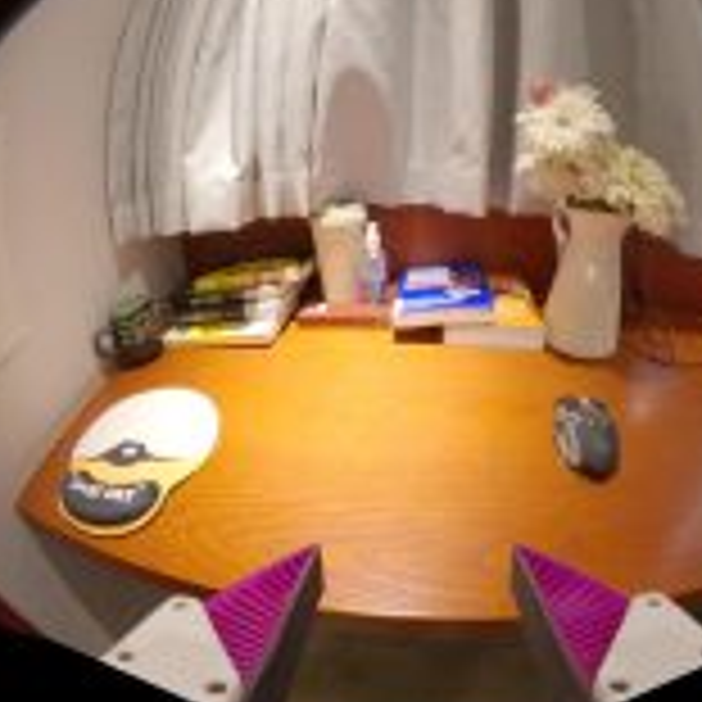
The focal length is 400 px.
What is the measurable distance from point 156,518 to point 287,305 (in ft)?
1.331

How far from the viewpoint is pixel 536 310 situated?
56.5 cm

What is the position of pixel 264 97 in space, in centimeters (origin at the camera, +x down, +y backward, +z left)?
(-35.9, -46.2, 13.4)

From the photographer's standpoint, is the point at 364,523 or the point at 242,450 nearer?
the point at 364,523

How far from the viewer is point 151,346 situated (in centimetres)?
60.9

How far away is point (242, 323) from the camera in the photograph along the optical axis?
632mm

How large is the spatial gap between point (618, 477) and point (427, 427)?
21.1 cm

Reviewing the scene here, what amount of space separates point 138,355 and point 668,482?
29.74 inches

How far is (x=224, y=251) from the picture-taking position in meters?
0.787

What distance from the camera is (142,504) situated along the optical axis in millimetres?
335

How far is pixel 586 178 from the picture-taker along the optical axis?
0.364m

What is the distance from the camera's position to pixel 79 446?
0.442 meters

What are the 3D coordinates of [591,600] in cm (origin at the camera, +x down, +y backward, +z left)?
(7.4, -8.5, -7.0)

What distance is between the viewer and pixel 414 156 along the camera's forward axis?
0.617m

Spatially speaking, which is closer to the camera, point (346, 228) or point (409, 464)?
point (409, 464)

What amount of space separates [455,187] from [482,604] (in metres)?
0.511

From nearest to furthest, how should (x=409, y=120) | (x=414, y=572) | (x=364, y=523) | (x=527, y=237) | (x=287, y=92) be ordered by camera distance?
(x=414, y=572), (x=364, y=523), (x=287, y=92), (x=409, y=120), (x=527, y=237)

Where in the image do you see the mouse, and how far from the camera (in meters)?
[586,437], 0.328 meters

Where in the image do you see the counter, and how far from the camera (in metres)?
[355, 459], 0.384 metres
